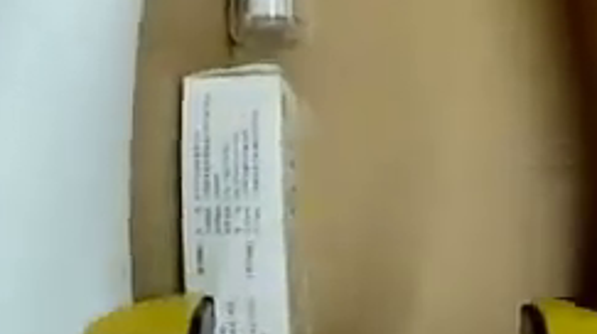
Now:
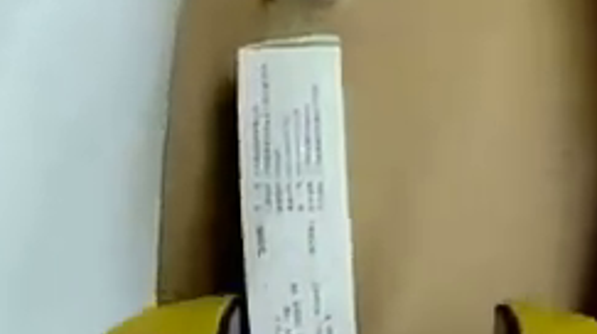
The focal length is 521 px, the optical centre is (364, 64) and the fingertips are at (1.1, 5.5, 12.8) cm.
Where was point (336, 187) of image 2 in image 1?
[273, 209]
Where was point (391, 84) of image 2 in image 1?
[359, 115]
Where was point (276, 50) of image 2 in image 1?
[219, 79]
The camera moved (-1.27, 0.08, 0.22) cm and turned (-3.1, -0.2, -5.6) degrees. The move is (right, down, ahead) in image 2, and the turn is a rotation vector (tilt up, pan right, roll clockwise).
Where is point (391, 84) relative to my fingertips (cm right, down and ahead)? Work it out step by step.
Match in image 1: (359, 115)
Lens distortion: small
With the camera's turn undone = (359, 115) rotated by (3.1, 0.2, 5.6) degrees = (357, 86)
Shift in x = 357 - 391 = -34 px
Pixels from centre = 357 - 364 = -7 px
Depth = (focal length * move right - pixels from centre * move ahead) / shift = (521 * (-1.27) - (-7) * 0.22) / (-34) = (-661.67 - (-1.54)) / (-34) = -660.13 / (-34) = 19.4 cm
Right of the camera = (x - centre x) * depth / focal length = (391 - 364) * 19.4 / 521 = 1.0 cm
Down from the camera = (y - centre y) * depth / focal length = (84 - 64) * 19.4 / 521 = 0.7 cm
Offset = (right, down, depth) - fingertips = (1.0, 0.7, 19.4) - (1.1, 5.5, 12.8) = (-0.1, -4.8, 6.6) cm
Between the fingers? no
